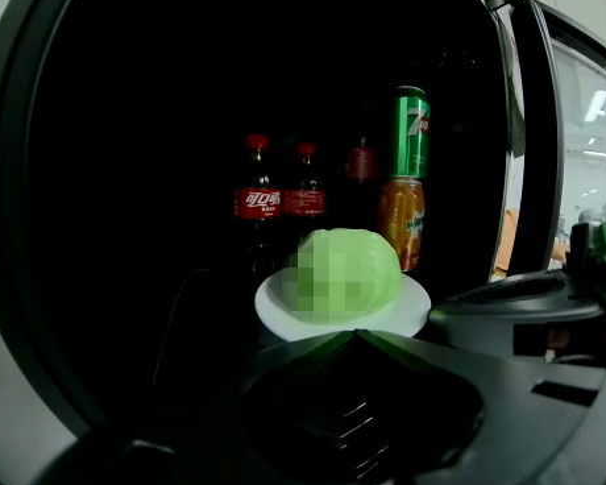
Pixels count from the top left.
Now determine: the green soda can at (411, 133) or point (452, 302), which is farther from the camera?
The green soda can at (411, 133)
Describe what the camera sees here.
A dark compartment holds cola bottles, two stacked soda cans and a pale green rounded item on a white plate, with dark gripper parts in the foreground.
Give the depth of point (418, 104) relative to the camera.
Roughly 17.2cm
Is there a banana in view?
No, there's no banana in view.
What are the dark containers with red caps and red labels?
Cola bottles
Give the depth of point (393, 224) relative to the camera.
Roughly 21.9cm
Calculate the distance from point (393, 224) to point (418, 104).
Roughly 14.9cm
